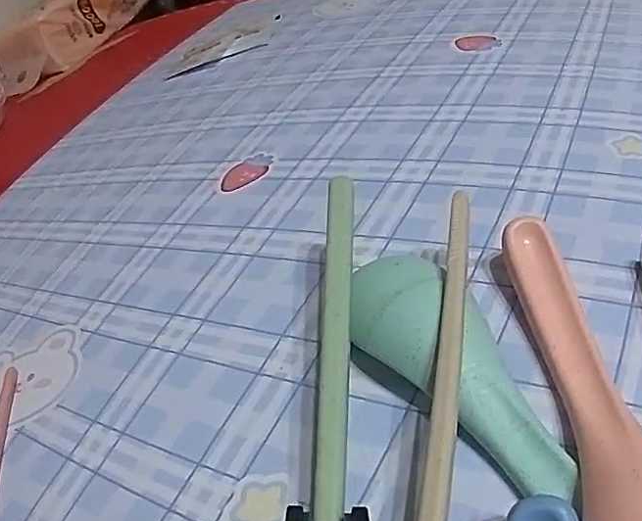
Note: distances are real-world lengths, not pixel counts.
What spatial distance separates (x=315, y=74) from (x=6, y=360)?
24.2 cm

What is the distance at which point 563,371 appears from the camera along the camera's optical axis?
0.467 feet

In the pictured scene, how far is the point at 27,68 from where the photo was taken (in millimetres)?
680

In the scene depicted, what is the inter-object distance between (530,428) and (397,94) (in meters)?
0.216

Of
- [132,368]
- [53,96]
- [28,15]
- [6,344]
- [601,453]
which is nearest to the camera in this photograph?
[601,453]

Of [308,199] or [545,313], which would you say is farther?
[308,199]

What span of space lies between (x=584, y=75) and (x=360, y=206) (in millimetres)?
139

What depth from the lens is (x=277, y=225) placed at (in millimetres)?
245

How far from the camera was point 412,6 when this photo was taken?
1.392ft

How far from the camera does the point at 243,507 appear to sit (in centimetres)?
14.9

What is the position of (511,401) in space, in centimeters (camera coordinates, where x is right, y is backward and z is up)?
(4.6, -13.8, -3.3)

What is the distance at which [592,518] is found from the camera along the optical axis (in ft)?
0.340

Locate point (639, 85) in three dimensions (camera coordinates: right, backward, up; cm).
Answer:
(14.9, -25.1, 8.9)

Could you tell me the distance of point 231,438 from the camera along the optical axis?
0.168 meters

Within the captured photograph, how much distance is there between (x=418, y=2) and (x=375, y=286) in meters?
0.339

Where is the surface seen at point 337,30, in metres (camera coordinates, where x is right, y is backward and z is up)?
(0.012, -0.426, 0.172)

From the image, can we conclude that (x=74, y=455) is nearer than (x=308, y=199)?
Yes

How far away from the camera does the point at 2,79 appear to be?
2.301ft

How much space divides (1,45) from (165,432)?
72.8 centimetres

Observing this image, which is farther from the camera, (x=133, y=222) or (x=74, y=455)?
(x=133, y=222)

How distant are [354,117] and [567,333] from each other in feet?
0.601

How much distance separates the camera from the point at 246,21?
0.534 meters

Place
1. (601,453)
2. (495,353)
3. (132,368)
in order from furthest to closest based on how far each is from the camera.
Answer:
(132,368), (495,353), (601,453)
